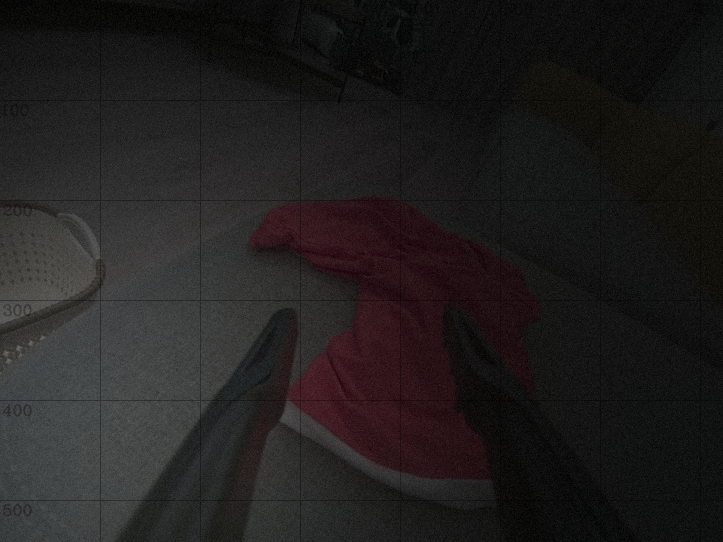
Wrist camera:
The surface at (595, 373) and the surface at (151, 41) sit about 90.7 in from each other.
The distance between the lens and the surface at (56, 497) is 5.8 in.
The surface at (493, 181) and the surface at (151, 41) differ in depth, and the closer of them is the surface at (493, 181).
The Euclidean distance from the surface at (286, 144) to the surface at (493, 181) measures 32.2 in.
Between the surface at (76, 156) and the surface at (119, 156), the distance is 3.9 in.
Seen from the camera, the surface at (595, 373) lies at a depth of 12.0 in.
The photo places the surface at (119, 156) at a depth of 38.8 in.
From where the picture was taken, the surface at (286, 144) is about 56.6 in away.
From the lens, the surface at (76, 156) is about 36.1 in away.
